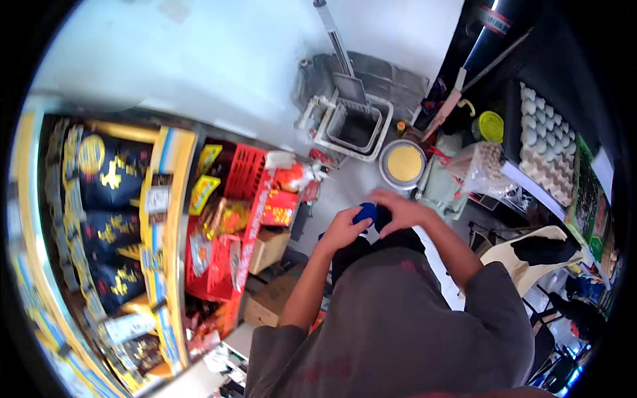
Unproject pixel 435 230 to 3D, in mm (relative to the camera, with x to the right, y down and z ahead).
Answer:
(285, 62, 433)

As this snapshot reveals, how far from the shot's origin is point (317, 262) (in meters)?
0.448

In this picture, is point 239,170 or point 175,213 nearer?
point 175,213

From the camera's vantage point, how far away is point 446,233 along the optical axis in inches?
16.39

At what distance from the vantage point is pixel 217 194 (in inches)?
26.36

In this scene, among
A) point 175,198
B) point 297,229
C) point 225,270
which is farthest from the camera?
point 297,229

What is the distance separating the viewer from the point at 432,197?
3.236 feet

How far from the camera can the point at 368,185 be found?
56.66 inches

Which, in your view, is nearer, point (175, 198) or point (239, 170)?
point (175, 198)

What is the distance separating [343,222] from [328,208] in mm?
1024

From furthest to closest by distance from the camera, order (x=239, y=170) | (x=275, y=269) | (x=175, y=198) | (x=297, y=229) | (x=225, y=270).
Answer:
(x=297, y=229), (x=275, y=269), (x=225, y=270), (x=239, y=170), (x=175, y=198)

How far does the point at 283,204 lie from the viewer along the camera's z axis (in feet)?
3.600

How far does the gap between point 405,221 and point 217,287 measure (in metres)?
0.834

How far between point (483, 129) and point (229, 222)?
1.013 metres

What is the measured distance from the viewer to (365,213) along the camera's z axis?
488 millimetres

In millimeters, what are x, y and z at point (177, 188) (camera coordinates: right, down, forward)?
(-332, -40, 398)

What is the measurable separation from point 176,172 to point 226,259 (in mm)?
547

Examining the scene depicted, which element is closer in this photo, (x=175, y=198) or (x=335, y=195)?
(x=175, y=198)

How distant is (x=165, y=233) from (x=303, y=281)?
14.43 inches

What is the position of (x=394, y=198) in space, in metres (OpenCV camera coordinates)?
(0.205, -0.017, 0.518)

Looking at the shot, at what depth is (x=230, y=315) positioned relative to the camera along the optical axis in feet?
2.729

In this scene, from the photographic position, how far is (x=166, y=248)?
16.31 inches

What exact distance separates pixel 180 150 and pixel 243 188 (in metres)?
0.404
